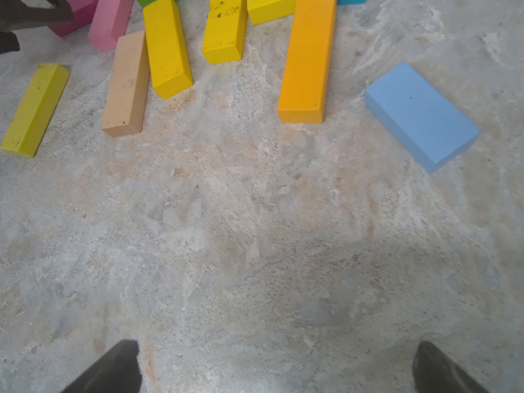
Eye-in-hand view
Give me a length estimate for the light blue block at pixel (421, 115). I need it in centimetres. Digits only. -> 6.2
